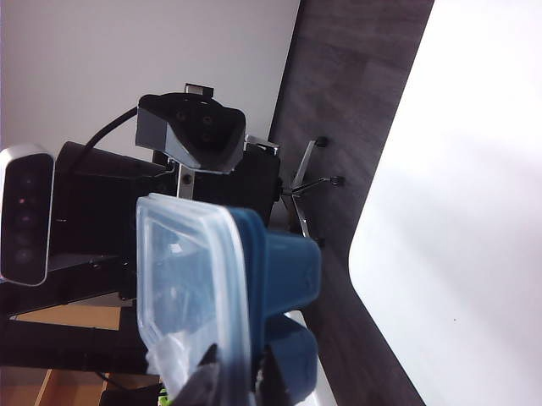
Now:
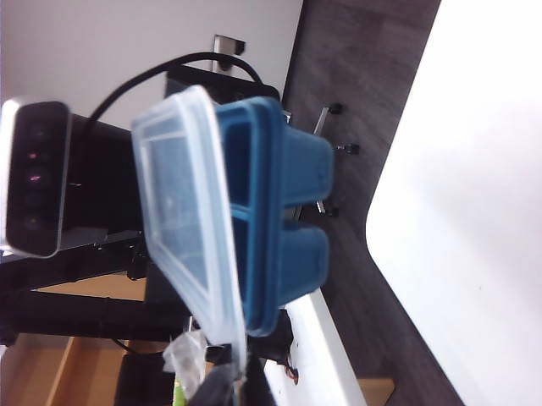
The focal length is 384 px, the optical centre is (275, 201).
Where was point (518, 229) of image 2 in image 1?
[488, 268]
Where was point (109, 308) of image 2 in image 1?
[95, 342]
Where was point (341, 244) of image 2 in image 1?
[327, 275]
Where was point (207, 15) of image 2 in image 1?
[199, 51]
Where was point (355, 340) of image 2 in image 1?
[341, 374]
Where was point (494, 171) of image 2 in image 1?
[464, 212]
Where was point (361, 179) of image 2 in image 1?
[346, 211]
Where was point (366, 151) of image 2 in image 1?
[351, 183]
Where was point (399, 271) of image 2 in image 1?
[380, 306]
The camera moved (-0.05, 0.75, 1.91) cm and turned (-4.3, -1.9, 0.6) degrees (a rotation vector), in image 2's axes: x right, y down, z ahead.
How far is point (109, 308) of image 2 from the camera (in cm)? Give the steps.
Match in image 1: (95, 342)
Lens distortion: small
Corrected for the turn = (95, 342) rotated by (4.3, 1.9, -0.6) degrees = (116, 310)
Shift in x = 116 - 109 = 7 px, too small to triangulate
Estimated depth ≈ 45.3 cm
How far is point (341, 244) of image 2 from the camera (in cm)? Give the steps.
Match in image 1: (327, 275)
Lens distortion: small
Corrected for the turn = (327, 275) rotated by (4.3, 1.9, -0.6) degrees = (340, 245)
Shift in x = 340 - 341 = -1 px, too small to triangulate
Estimated depth ≈ 189.6 cm
